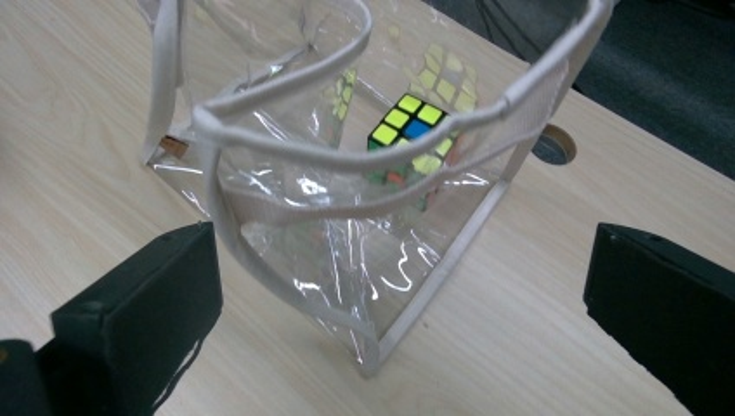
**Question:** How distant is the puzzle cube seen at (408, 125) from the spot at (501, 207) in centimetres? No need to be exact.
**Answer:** 16 centimeters

